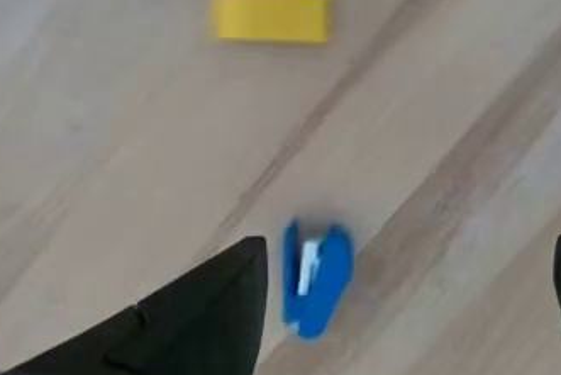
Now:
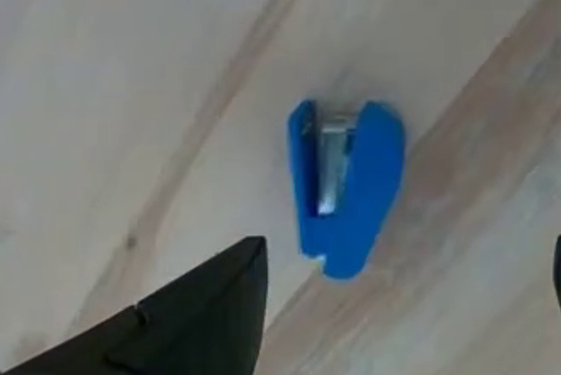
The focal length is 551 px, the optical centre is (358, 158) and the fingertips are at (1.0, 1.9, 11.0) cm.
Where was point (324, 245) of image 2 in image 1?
[299, 314]
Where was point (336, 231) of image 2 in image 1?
[307, 304]
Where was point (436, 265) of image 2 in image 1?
[370, 334]
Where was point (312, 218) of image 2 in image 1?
[293, 296]
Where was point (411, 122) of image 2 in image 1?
[357, 238]
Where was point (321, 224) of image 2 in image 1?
[298, 300]
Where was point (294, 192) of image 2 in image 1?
[283, 278]
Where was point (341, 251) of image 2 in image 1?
[310, 318]
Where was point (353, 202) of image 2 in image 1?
[319, 285]
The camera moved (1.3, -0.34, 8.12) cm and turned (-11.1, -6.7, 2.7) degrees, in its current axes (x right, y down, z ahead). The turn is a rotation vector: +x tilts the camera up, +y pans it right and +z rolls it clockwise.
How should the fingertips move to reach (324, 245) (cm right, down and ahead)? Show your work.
Same point in image 1: (299, 314)
Lens distortion: small
Without the rotation = (299, 314) rotated by (11.1, 6.7, -2.7) degrees = (369, 204)
Parallax in x = 369 - 324 = 45 px
Pixels from centre = 369 - 358 = 11 px
Depth = (focal length * move right - pixels from centre * move ahead) / parallax = (551 * 1.3 - 11 * 8.12) / 45 = (716.3 - 89.32) / 45 = 626.98 / 45 = 13.9 cm
Right of the camera = (x - centre x) * depth / focal length = (324 - 358) * 13.9 / 551 = -0.9 cm
Down from the camera = (y - centre y) * depth / focal length = (245 - 158) * 13.9 / 551 = 2.2 cm
From the fingertips = (right, down, depth) - fingertips = (-0.9, 2.2, 13.9) - (1.0, 1.9, 11.0) = (-1.9, 0.3, 2.9) cm
Between the fingers? no
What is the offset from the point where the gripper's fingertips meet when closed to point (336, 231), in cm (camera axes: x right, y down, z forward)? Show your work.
Same point in image 1: (307, 304)
Lens distortion: small
Without the rotation = (307, 304) rotated by (11.1, 6.7, -2.7) degrees = (377, 194)
Parallax in x = 377 - 336 = 41 px
Pixels from centre = 377 - 358 = 19 px
Depth = (focal length * move right - pixels from centre * move ahead) / parallax = (551 * 1.3 - 19 * 8.12) / 41 = (716.3 - 154.28) / 41 = 562.02 / 41 = 13.7 cm
Right of the camera = (x - centre x) * depth / focal length = (336 - 358) * 13.7 / 551 = -0.5 cm
Down from the camera = (y - centre y) * depth / focal length = (231 - 158) * 13.7 / 551 = 1.8 cm
From the fingertips = (right, down, depth) - fingertips = (-0.5, 1.8, 13.7) - (1.0, 1.9, 11.0) = (-1.5, -0.1, 2.7) cm
Between the fingers? no
